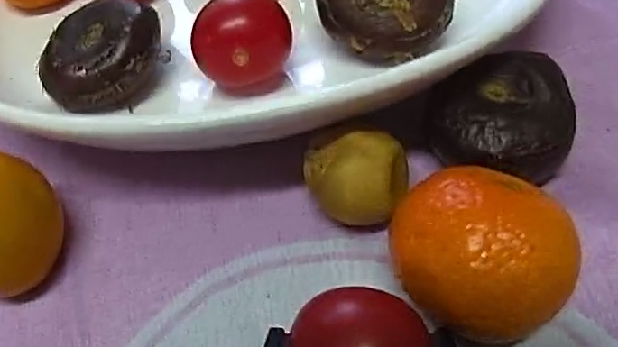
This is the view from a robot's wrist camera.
**Question:** Seen by the camera, which item is not farther left, the orange at 483,249 or the yellow-green fruit at 357,172?
**Answer:** The orange.

**Question:** Reading the photo left to right like a line of English text, do you come to the orange at 483,249 before or after the photo's centre?
**Answer:** After.

